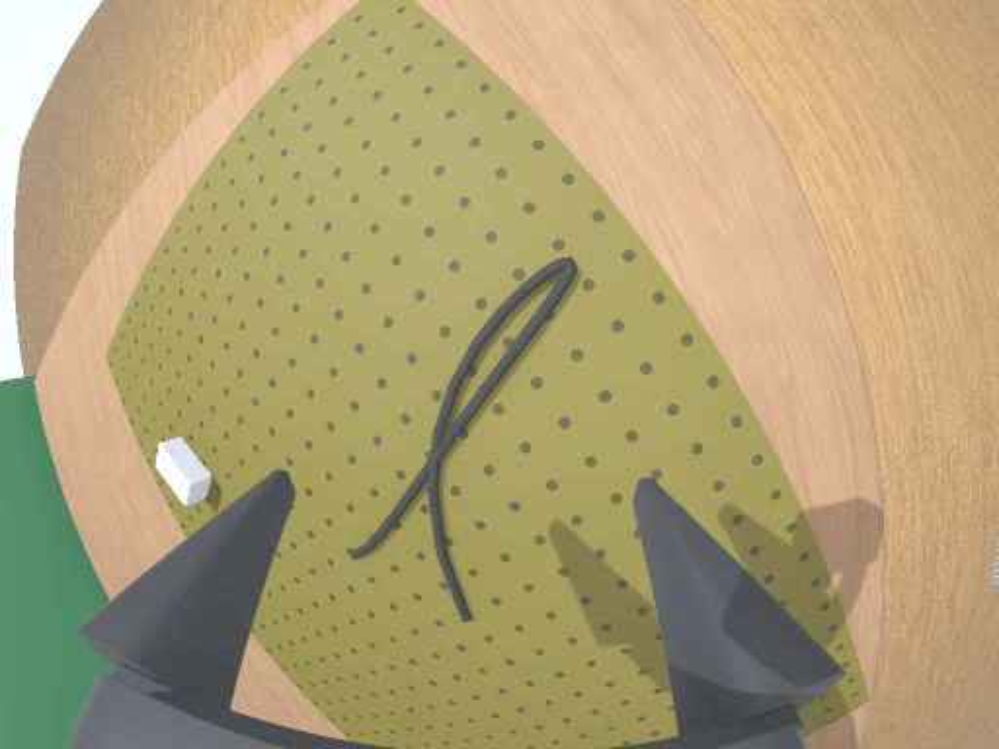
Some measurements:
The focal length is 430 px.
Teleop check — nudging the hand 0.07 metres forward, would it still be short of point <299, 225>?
yes
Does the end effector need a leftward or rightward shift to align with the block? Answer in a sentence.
To bring the tool in line with the block, nudge it left.
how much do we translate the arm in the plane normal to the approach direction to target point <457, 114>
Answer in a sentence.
Centering the claw on point <457, 114> means moving it 0.011 metres to the left and 0.104 metres up.
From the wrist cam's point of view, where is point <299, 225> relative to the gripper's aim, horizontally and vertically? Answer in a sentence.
Aiming the tool tip at point <299, 225> without moving forward requires 0.109 metres to the left and 0.048 metres up.
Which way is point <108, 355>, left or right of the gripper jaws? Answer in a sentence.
In this image, point <108, 355> sits on the gripper's left.
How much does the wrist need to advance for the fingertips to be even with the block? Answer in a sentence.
For the fingertips to be even with the block, the arm must advance 0.110 metres.
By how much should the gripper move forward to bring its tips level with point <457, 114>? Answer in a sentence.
The remaining forward travel before the fingers are even with point <457, 114> is 0.155 metres.
